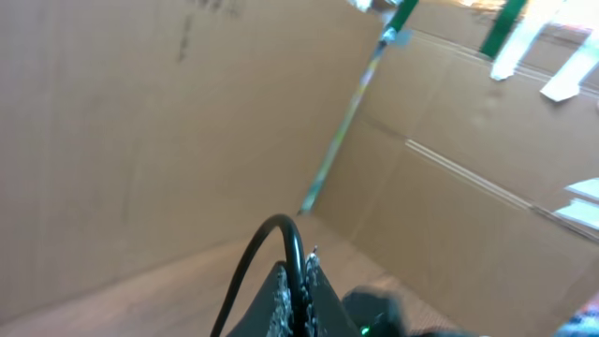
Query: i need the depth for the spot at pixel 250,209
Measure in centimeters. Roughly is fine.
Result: About 94 cm.
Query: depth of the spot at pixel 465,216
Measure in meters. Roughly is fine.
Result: About 0.92 m.
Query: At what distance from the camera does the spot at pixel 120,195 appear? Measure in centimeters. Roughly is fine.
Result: About 59 cm.
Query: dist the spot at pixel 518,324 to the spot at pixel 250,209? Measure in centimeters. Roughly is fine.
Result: About 85 cm.
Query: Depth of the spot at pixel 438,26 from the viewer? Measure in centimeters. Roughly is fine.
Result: About 88 cm.
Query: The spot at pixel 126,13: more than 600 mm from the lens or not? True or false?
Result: False.
